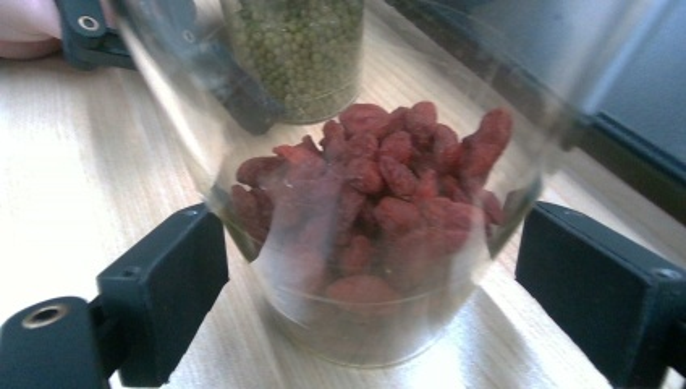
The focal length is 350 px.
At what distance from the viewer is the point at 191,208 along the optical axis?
0.288 ft

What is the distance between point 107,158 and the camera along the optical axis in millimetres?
159

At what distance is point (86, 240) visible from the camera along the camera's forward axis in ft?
0.43

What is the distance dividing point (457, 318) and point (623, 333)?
0.05m

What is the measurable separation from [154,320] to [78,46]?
0.367 feet

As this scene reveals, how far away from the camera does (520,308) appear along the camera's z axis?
11.0cm

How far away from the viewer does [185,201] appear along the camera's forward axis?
0.14m

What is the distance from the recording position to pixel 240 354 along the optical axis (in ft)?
0.35

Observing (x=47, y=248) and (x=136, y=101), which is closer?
(x=47, y=248)

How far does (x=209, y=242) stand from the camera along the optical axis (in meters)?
0.08

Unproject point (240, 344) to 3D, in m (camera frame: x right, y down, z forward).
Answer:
(-0.031, 0.046, 0.107)

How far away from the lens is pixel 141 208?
0.14 m

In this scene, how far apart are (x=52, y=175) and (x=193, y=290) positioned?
12.7 centimetres

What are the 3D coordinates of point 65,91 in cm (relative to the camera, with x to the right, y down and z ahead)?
(-15.2, -5.7, 19.2)

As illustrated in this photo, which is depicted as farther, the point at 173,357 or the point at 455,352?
the point at 455,352

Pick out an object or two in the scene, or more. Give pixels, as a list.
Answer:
- green-bean jar [313,49]
